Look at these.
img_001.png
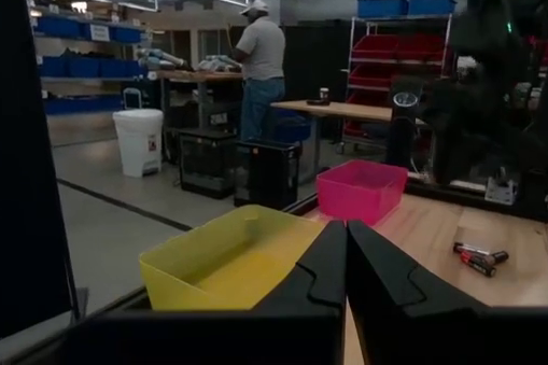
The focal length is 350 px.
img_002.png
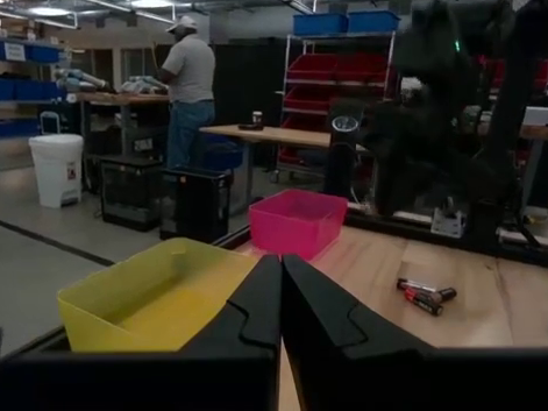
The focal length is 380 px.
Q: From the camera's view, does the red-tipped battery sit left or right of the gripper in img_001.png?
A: Right.
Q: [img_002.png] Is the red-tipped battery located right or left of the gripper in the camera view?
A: Right.
